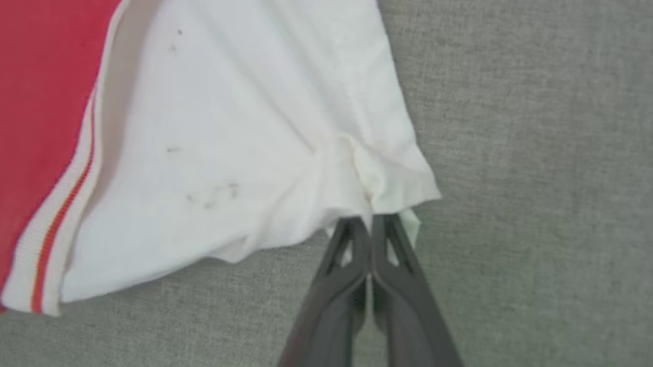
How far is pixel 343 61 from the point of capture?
14.1cm

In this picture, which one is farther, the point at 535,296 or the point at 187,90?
the point at 187,90

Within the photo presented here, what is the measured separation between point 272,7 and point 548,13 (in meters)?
0.098

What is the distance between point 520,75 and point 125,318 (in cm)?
17.0

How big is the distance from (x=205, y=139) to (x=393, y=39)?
0.077 metres

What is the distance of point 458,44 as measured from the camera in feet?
0.449

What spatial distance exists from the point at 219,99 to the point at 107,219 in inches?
2.40

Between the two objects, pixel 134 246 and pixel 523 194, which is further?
pixel 134 246

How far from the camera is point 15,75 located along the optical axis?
0.164 m

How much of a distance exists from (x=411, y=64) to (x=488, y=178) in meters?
0.048

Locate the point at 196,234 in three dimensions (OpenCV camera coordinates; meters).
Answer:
(-0.046, 0.018, 0.144)

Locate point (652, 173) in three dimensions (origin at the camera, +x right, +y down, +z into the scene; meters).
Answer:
(0.111, -0.004, 0.123)

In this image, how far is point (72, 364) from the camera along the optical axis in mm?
155

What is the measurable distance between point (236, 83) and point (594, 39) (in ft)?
0.420

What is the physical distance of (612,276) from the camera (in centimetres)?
12.1

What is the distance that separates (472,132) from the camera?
0.133 m

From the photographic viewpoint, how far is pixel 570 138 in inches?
5.05

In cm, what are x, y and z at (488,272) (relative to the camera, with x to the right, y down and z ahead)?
(5.5, 3.0, 12.8)

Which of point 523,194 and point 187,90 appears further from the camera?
point 187,90

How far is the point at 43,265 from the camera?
15.4 centimetres

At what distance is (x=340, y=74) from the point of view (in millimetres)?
140
